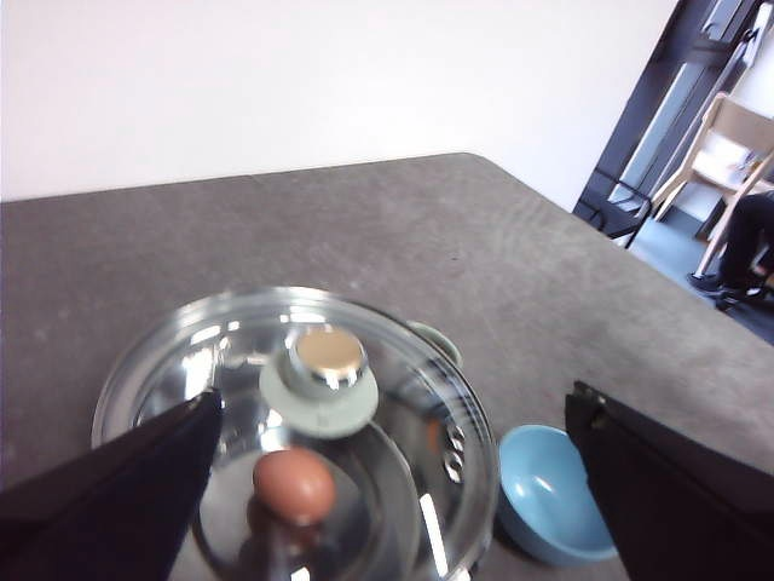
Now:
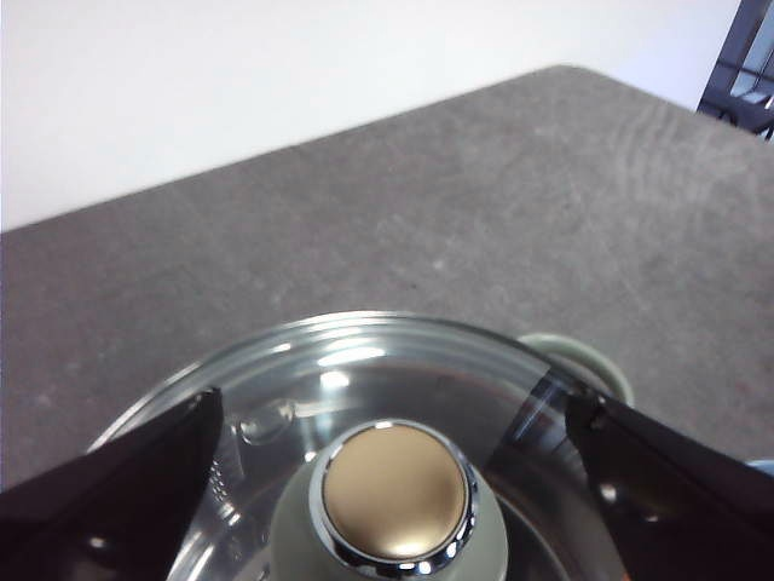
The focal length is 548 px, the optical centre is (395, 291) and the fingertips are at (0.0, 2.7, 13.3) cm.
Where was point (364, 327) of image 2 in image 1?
[310, 300]
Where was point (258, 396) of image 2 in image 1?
[240, 331]
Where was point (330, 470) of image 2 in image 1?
[299, 344]
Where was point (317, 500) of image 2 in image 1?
[294, 355]
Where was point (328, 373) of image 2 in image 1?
[285, 326]
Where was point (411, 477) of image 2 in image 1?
[338, 351]
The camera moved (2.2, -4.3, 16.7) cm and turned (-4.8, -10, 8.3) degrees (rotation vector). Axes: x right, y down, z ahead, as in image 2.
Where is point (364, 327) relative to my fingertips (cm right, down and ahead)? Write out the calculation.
Same point in image 1: (310, 300)
Lens distortion: small
With the camera's turn undone = (310, 300) rotated by (4.8, 10, -8.3) degrees = (405, 259)
Parallax in y = 259 − 327 = -68 px
Pixels from centre = 259 − 291 = -32 px
Depth = (focal length × move down − pixels from centre × move ahead) ÷ parallax = (548 × (-4.3) − (-32) × 16.7) ÷ (-68) = (-2356.4 − (-534.4)) ÷ (-68) = -1822 ÷ (-68) = 26.8 cm
Right of the camera = (x − centre x) × depth ÷ focal length = (364 − 395) × 26.8 ÷ 548 = -1.5 cm
Down from the camera = (y − centre y) × depth ÷ focal length = (327 − 291) × 26.8 ÷ 548 = 1.8 cm
From the fingertips = (right, down, depth) − fingertips = (-1.5, 1.8, 26.8) − (0.0, 2.7, 13.3) = (-1.5, -0.9, 13.5) cm
Between the fingers? no
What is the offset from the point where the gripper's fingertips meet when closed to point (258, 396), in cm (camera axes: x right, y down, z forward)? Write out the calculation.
Same point in image 1: (240, 331)
Lens distortion: small
With the camera's turn undone = (240, 331) rotated by (4.8, 10, -8.3) degrees = (343, 299)
Parallax in y = 299 − 396 = -97 px
Pixels from centre = 299 − 291 = 8 px
Depth = (focal length × move down − pixels from centre × move ahead) ÷ parallax = (548 × (-4.3) − 8 × 16.7) ÷ (-97) = (-2356.4 − 133.6) ÷ (-97) = -2490 ÷ (-97) = 25.7 cm
Right of the camera = (x − centre x) × depth ÷ focal length = (258 − 395) × 25.7 ÷ 548 = -6.4 cm
Down from the camera = (y − centre y) × depth ÷ focal length = (396 − 291) × 25.7 ÷ 548 = 4.9 cm
From the fingertips = (right, down, depth) − fingertips = (-6.4, 4.9, 25.7) − (0.0, 2.7, 13.3) = (-6.4, 2.2, 12.4) cm
Between the fingers? no
